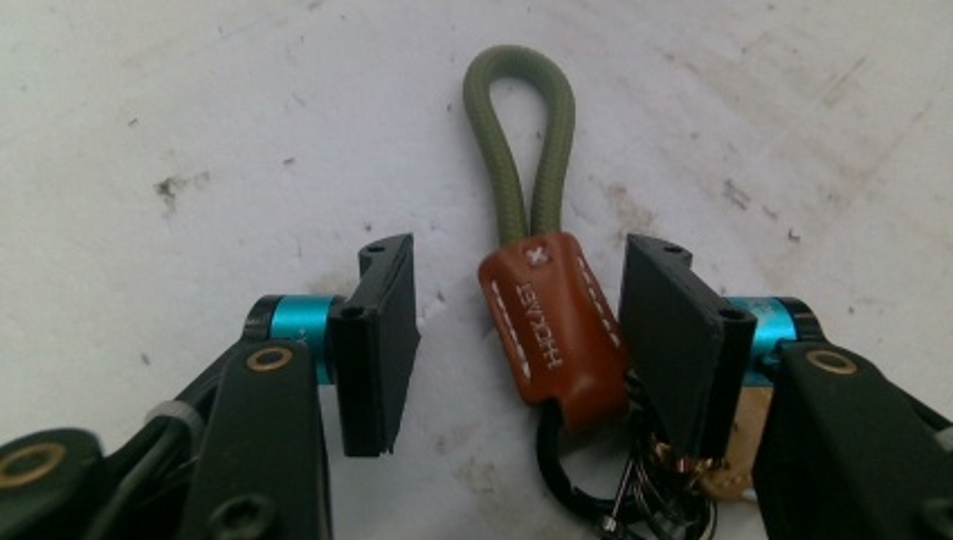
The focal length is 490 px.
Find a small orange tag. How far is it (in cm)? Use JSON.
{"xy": [558, 327], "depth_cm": 10.3}
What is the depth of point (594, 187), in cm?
13.2
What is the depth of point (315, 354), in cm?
7.5
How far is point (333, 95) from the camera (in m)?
0.14
